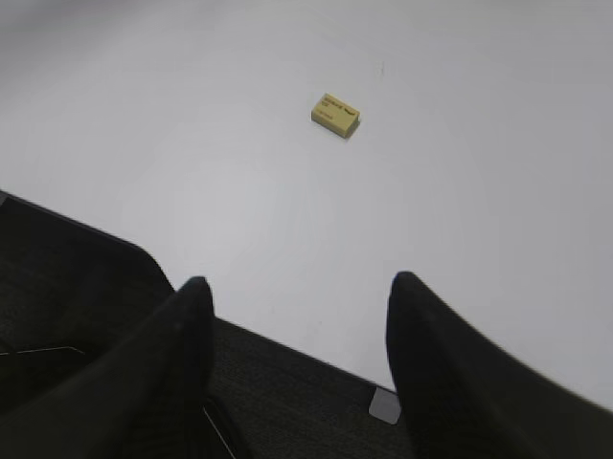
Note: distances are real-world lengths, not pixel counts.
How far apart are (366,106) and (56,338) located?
88.7 centimetres

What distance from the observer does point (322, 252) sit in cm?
32.9

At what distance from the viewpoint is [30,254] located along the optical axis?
1.03m

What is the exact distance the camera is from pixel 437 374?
8.7cm

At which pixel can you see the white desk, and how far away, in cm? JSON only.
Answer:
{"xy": [460, 191], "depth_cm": 35.0}

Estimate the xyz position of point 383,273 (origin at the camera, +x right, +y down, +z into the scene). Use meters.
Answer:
(0.052, 0.043, 0.325)

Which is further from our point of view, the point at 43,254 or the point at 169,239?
the point at 43,254

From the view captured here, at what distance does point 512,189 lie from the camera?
1.155 feet

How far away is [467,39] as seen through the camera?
405 millimetres

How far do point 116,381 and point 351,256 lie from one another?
0.26m

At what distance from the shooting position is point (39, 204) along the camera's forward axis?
335 mm

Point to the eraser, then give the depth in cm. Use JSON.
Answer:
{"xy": [336, 113], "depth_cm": 36.0}

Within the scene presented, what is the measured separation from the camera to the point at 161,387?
80 mm

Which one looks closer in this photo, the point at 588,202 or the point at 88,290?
the point at 588,202

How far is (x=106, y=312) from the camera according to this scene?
0.99 meters

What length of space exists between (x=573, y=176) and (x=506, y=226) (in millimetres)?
70

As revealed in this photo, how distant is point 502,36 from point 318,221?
23.5cm

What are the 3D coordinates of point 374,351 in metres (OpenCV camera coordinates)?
(0.042, 0.090, 0.305)

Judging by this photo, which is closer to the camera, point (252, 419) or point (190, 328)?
point (190, 328)
